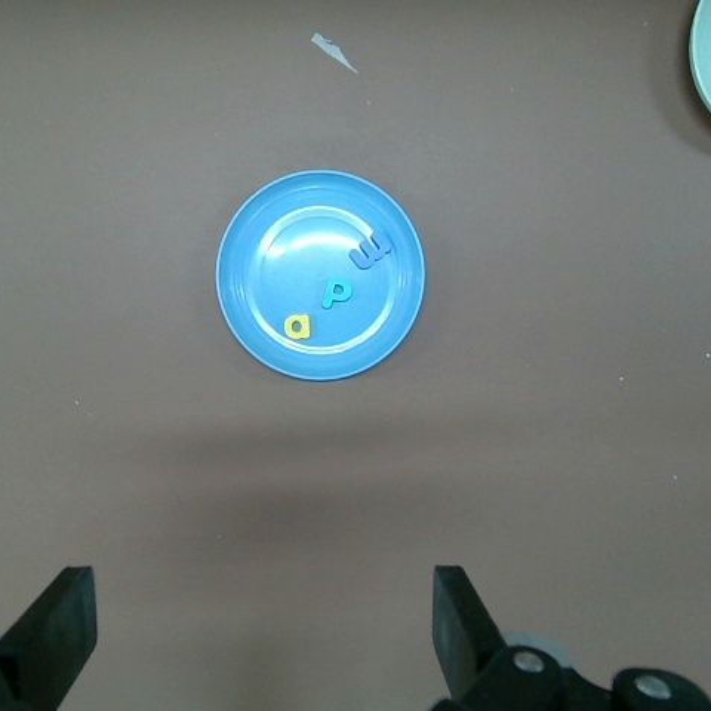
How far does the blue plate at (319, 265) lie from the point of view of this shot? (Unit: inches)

22.1 in

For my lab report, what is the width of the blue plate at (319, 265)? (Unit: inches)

7.8 in

